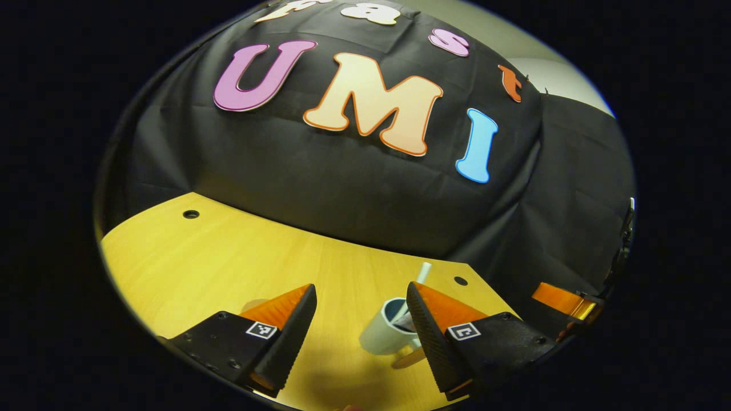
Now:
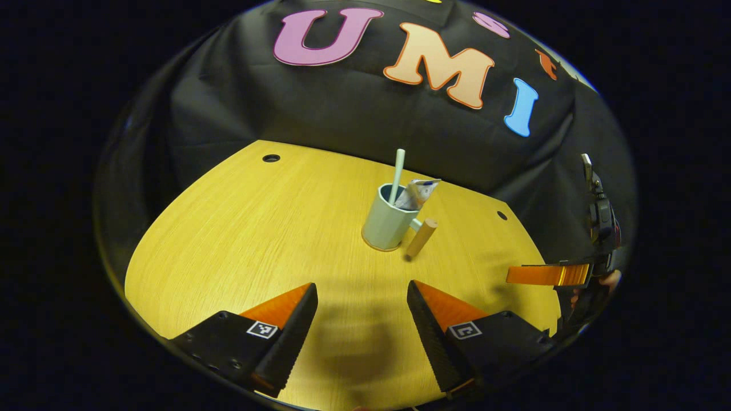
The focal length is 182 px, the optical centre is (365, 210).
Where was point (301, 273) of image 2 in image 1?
out of view
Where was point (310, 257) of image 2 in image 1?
out of view
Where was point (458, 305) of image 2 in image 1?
on the gripper
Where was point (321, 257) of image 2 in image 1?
out of view
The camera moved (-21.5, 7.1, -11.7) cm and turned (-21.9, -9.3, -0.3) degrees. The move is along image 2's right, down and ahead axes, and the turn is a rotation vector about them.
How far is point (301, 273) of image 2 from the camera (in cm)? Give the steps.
Same point in image 1: out of view, so can't triangulate
Depth by eye: about 21.6 cm
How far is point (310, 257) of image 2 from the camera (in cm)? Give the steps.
Same point in image 1: out of view, so can't triangulate
Depth by eye: about 24.1 cm
